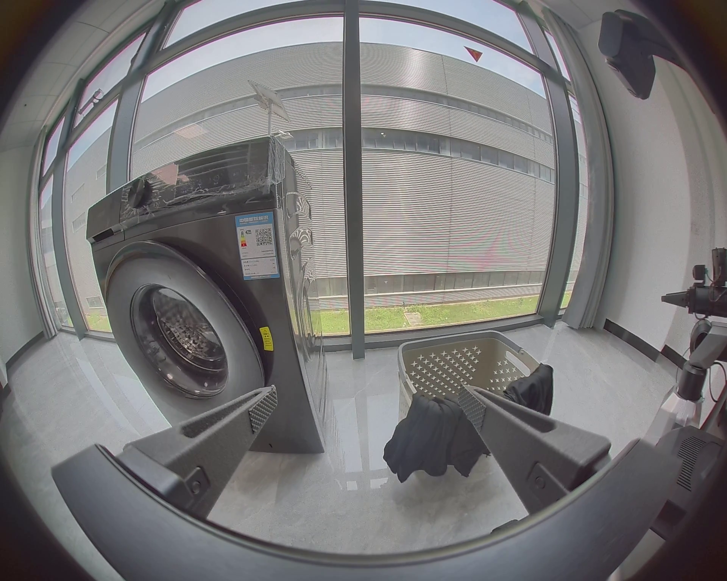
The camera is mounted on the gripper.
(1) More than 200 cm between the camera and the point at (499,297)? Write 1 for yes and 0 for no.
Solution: 0
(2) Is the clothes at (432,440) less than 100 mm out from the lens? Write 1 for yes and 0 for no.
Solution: 0
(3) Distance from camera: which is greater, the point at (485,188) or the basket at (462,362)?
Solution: The point at (485,188), by depth.
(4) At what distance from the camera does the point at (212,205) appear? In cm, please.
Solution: I'd say 25.5 cm.
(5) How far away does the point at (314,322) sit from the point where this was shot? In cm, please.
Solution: It's roughly 61.0 cm from the lens.
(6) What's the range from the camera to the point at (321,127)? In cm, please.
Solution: It's 74.5 cm away.
